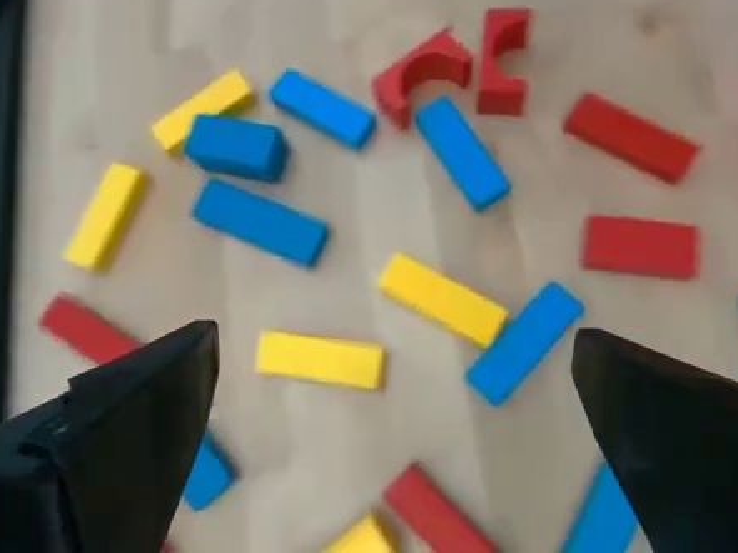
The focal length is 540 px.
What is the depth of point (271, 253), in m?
0.350
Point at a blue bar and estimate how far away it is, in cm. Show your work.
Location: (476, 174)
Endpoints: (427, 105), (496, 201)
Apparent span = √((496 − 427)² + (201 − 105)²) = 118 px
Real span ≈ 7.9 cm
Distance from the camera = focal length × real span / apparent span = 540 × 7.9 / 118 = 36.2 cm
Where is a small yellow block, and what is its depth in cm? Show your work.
Location: (224, 99)
Endpoints: (158, 142), (247, 83)
Apparent span = √((247 − 158)² + (142 − 83)²) = 107 px
Real span ≈ 7.5 cm
Distance from the camera = focal length × real span / apparent span = 540 × 7.5 / 107 = 37.9 cm
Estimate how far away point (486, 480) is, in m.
0.304
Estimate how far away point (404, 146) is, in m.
0.365
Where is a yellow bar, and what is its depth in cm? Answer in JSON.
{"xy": [369, 527], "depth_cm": 28.8}
